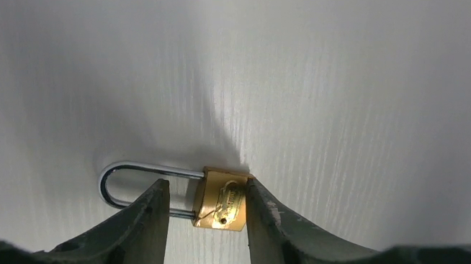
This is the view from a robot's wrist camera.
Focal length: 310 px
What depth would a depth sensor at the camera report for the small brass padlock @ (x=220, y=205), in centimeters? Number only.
15.5
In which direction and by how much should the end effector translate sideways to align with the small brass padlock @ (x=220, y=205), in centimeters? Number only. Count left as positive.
-0.6
